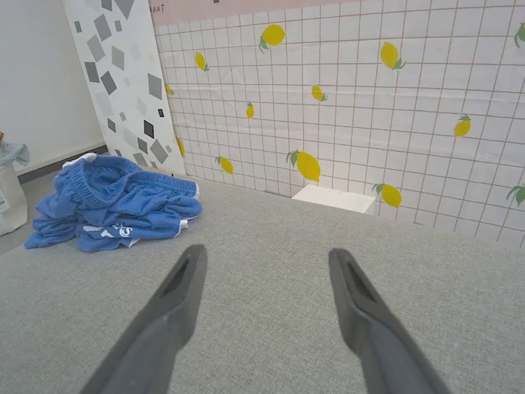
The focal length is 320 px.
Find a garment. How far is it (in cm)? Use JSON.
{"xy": [117, 204], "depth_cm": 35.9}
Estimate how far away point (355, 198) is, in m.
0.912
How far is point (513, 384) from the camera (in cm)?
19.5
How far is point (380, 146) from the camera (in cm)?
82.8
